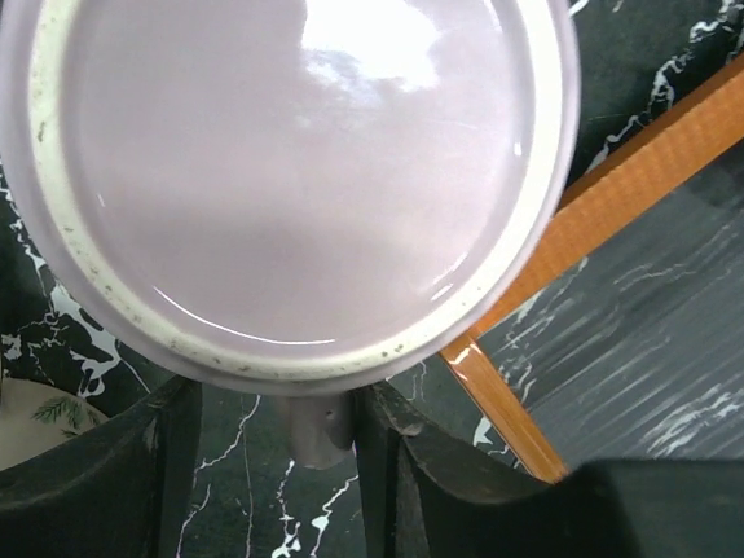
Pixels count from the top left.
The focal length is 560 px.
Q: Estimate the straight-line distance from the gripper tips to the mug at (x=285, y=165). Measure in millimeters.
A: 69
